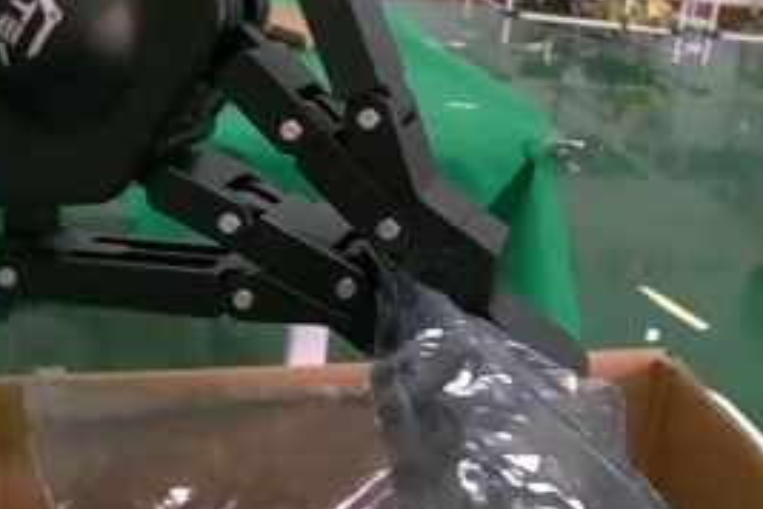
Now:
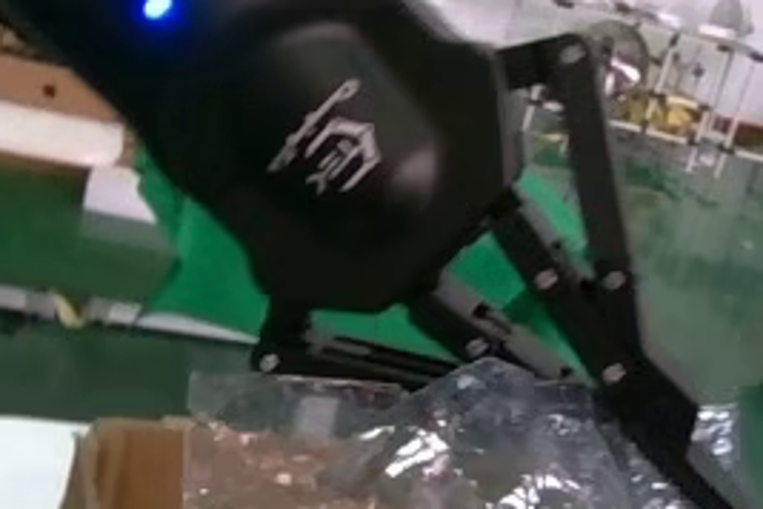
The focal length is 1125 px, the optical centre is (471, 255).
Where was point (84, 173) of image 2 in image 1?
hidden
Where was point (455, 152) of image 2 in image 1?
out of view
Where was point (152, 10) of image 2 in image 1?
out of view
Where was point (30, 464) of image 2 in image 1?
out of view
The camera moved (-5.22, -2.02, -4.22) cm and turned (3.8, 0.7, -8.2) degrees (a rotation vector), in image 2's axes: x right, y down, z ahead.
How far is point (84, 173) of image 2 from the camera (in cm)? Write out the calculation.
In image 1: hidden, so can't triangulate
Depth ~ 328.9 cm
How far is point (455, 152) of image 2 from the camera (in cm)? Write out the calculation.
In image 1: out of view, so can't triangulate
Depth ~ 25.6 cm
